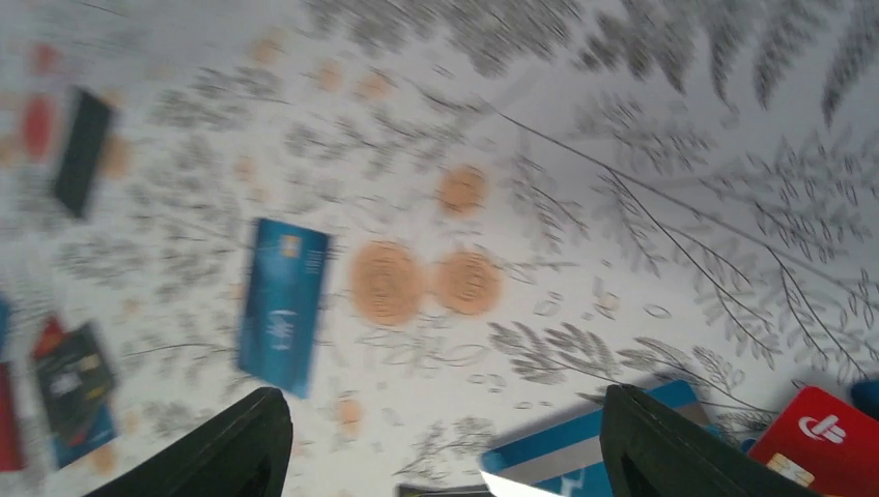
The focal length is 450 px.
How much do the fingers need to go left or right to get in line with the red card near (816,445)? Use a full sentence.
The arm's lateral step to align the jaws with the red card near (816,445) is 11.1 cm to the right.

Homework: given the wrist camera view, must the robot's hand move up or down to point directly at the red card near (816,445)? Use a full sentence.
In the camera picture, the vertical way to aim at the red card near (816,445) is down.

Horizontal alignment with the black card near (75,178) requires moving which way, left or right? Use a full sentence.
Measured against the claw, the black card near (75,178) lies left.

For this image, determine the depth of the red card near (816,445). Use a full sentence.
The distance from the camera to the red card near (816,445) is 13.3 cm.

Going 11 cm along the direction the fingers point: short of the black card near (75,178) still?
Yes

